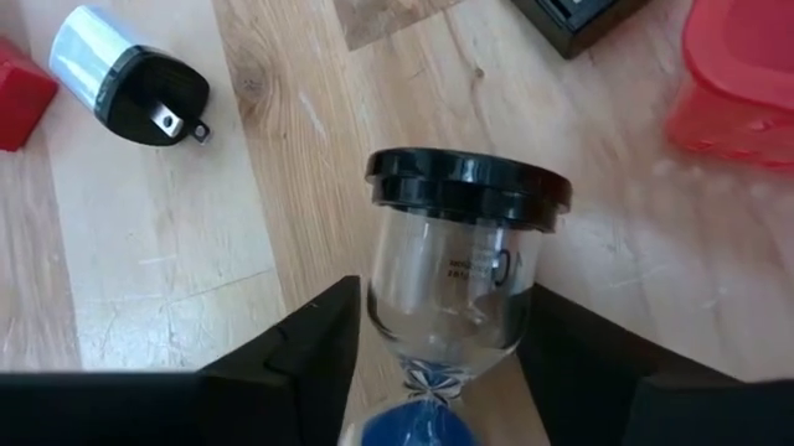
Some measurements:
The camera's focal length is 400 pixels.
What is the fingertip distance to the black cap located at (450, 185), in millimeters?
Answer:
That's about 42 mm.
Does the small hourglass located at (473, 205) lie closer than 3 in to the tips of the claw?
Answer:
Yes
